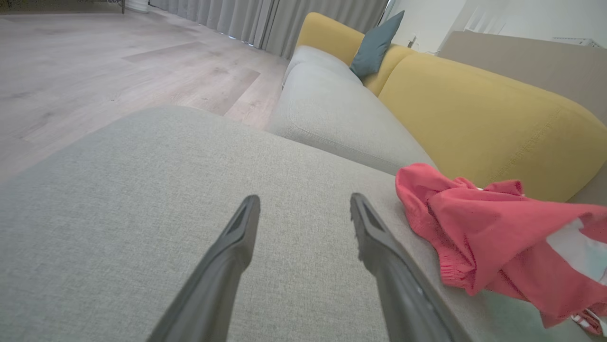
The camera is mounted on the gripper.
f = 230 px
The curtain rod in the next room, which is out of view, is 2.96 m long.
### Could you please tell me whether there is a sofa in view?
Yes, there is.

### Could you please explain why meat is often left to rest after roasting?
Resting lets the juices settle back into the meat, so less is lost when it is carved.

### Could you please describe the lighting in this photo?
Bright, soft indoor light

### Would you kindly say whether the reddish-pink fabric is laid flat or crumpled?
The reddish-pink fabric is crumpled in a loose heap.

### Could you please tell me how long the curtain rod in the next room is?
2.96 m

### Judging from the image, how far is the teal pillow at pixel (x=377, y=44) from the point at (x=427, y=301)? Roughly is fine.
around 1978mm

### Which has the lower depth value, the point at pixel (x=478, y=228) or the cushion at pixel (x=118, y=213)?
the cushion

